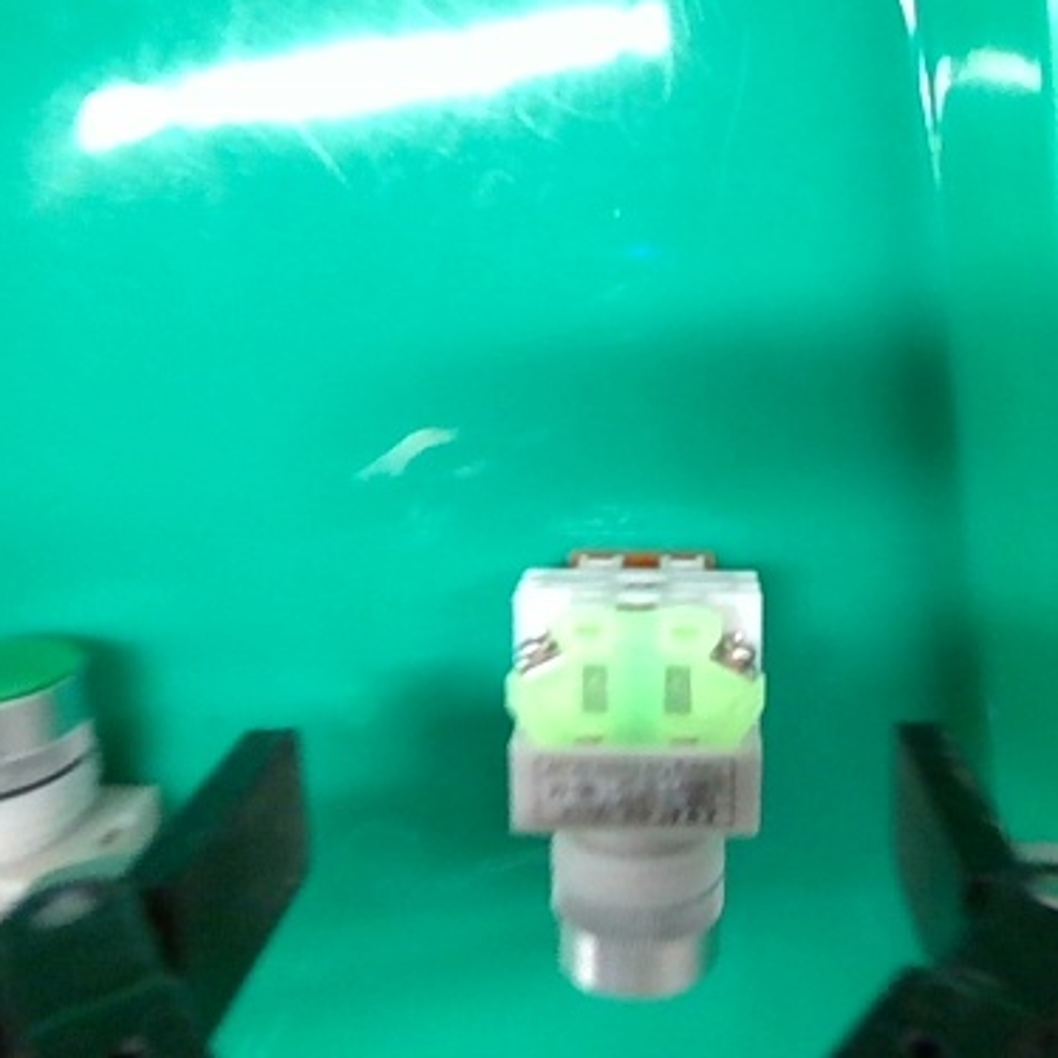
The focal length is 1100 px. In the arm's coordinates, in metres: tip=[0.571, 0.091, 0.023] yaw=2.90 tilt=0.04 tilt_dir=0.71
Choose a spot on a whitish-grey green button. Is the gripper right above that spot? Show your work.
Whitish-grey green button: at (637, 753)
Spot straight below the gripper: (601, 805)
Error right in the image ≈ 0.006 m
Error up in the image ≈ 0.010 m
Image right, in the arm's axes = (cos(yaw), sin(yaw)) = (cos(2.90), sin(2.90)) = (-0.971, 0.239)
Image up, in the arm's axes = (-sin(yaw), cos(yaw)) = (-0.239, -0.971)
Move = error right · image right + error up · image up = 0.006 · (-0.971, 0.239) + 0.010 · (-0.239, -0.971) = (-0.008, -0.008) m
Goal = tip + move = (0.571, 0.091) + (-0.008, -0.008) = (0.563, 0.083) m
Distance to move = √((-0.008)² + (-0.008)²) = 0.011 m
Lined up (within 0.02 m)? 0.011 < 0.02, so yes
